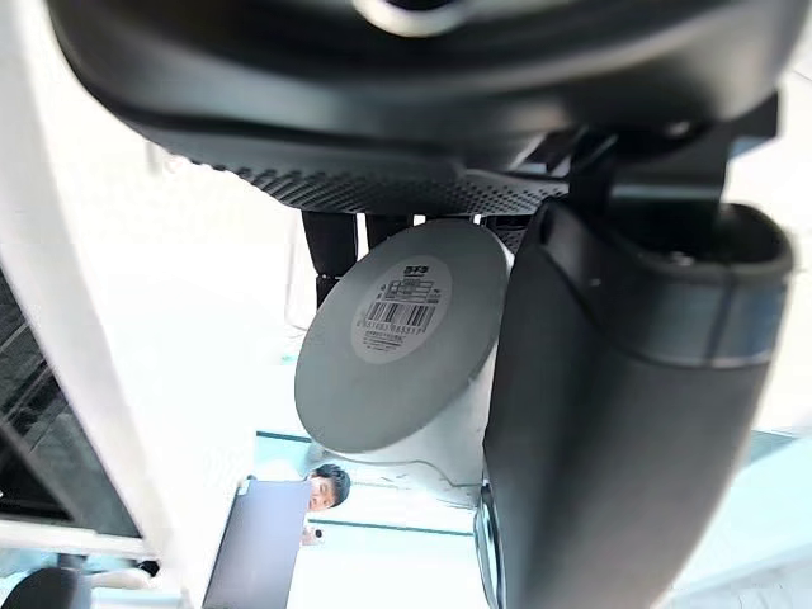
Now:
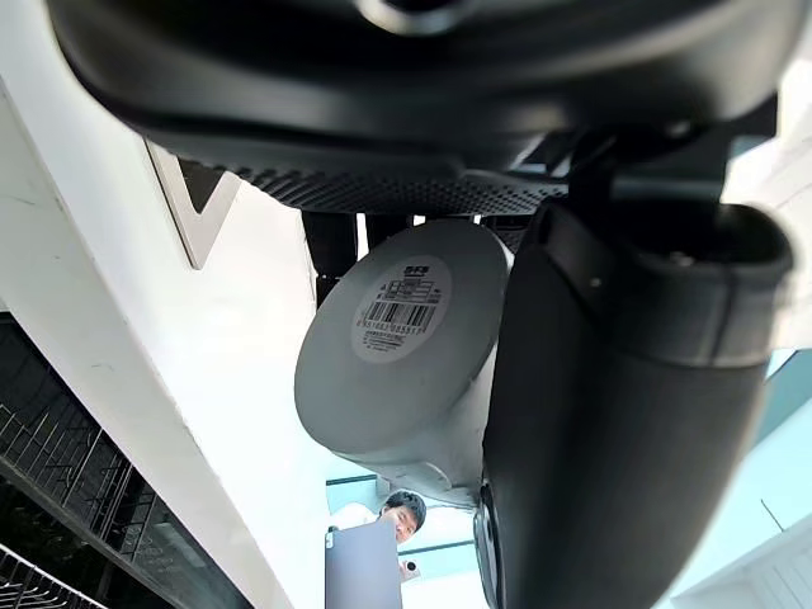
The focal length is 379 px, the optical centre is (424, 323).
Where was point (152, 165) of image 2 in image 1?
hidden
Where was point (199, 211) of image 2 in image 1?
hidden
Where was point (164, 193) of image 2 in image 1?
hidden
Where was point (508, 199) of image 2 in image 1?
on the gripper
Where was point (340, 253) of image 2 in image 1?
on the gripper
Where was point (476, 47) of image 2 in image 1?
on the gripper
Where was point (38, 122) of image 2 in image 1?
out of view
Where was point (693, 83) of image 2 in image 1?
on the gripper
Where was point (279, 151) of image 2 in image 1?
on the gripper
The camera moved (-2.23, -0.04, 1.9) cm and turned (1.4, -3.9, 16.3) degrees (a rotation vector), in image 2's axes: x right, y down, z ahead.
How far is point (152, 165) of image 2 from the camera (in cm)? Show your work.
Same point in image 1: hidden, so can't triangulate
Estimated depth ≈ 18.4 cm
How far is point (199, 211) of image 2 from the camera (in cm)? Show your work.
Same point in image 1: hidden, so can't triangulate
Estimated depth ≈ 23.3 cm
